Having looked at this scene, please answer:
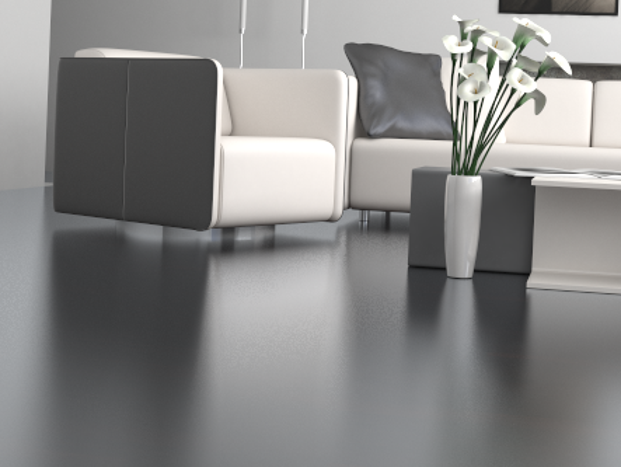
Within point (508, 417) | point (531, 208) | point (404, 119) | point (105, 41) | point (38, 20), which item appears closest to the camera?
point (508, 417)

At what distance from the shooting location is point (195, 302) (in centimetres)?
310

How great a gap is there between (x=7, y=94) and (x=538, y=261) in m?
3.73

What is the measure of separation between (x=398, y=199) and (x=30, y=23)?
255 centimetres

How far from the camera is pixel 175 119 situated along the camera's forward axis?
175 inches

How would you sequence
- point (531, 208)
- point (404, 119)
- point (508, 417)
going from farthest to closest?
point (404, 119)
point (531, 208)
point (508, 417)

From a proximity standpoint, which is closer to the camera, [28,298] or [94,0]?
[28,298]

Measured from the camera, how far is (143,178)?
15.0 feet

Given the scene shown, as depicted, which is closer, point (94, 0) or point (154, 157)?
point (154, 157)

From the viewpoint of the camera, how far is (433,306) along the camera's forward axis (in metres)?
3.17

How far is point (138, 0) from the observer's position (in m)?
8.38

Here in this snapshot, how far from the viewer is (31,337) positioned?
8.40ft

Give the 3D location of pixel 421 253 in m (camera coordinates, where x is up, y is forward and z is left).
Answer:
(-0.06, 3.98, -0.36)

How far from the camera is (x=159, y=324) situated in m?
2.76

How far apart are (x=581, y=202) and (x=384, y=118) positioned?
1.87 m

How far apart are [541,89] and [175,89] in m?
2.21

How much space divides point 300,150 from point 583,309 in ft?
5.70

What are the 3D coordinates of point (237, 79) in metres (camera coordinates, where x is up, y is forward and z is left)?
(0.65, 5.21, 0.31)

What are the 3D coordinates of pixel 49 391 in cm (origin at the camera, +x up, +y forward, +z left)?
(-26, 209, 43)

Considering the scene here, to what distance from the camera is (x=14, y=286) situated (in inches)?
127

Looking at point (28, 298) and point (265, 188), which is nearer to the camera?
point (28, 298)

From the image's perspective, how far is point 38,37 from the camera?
6913 mm

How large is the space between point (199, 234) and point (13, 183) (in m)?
2.47
